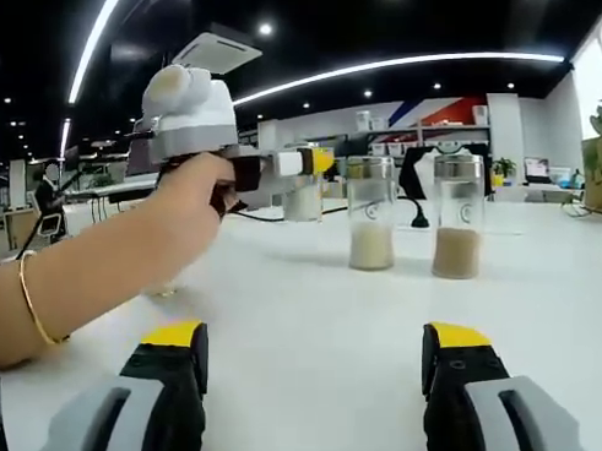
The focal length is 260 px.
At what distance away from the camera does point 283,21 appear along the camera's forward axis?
2.511m

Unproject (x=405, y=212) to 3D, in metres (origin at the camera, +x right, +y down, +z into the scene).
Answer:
(0.286, -0.033, 0.670)

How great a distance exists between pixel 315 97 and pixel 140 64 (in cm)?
374.5

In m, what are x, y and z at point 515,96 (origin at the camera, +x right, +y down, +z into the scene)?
(4.027, -2.384, 3.129)

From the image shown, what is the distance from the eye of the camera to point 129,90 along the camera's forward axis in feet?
11.027

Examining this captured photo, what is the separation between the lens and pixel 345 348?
0.146 m

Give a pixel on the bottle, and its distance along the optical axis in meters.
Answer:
[302, 201], 0.282 meters

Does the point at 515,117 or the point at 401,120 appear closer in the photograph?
the point at 515,117

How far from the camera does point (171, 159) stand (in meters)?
0.177

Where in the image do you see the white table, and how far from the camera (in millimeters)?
[330, 295], 222 millimeters

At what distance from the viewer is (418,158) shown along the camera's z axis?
1.139 metres

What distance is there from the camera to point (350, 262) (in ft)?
0.950

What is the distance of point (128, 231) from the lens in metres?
0.126

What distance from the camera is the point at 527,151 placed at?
3184 millimetres

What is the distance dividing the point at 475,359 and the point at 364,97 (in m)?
5.727

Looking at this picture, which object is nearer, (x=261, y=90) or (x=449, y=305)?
(x=449, y=305)

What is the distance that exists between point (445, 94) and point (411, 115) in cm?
89.4

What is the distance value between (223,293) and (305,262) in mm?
116

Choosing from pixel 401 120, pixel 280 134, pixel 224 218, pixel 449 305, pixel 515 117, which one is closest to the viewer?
pixel 449 305
